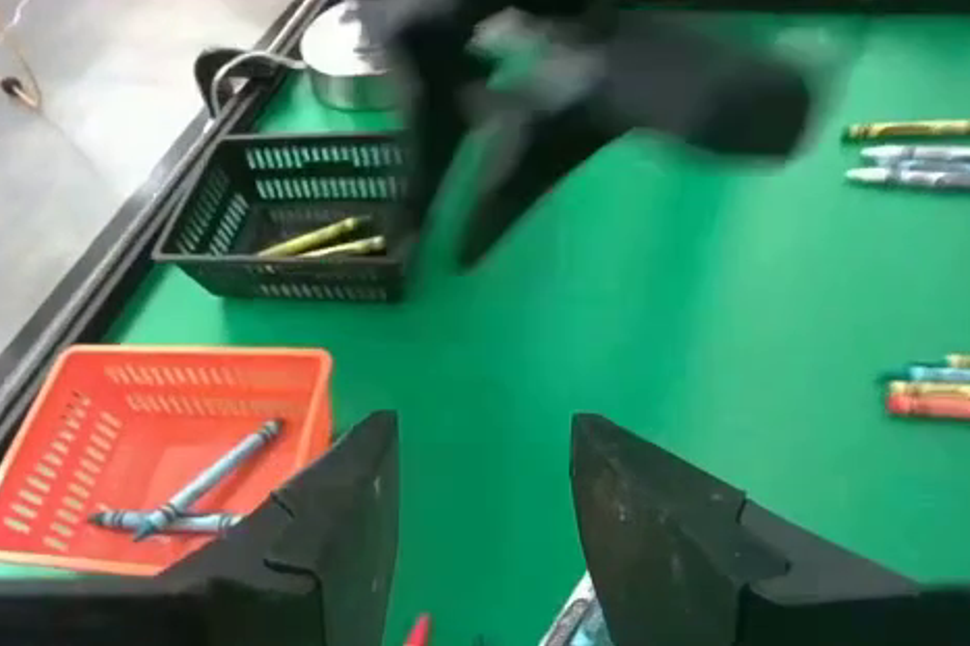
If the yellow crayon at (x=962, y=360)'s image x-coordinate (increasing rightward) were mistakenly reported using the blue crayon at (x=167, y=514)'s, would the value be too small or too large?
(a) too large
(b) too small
b
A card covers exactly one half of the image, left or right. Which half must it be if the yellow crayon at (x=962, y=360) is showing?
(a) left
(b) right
a
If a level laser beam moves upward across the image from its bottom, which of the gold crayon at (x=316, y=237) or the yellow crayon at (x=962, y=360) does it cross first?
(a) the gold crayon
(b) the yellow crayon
b
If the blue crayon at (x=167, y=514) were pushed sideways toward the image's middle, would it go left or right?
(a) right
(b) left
a
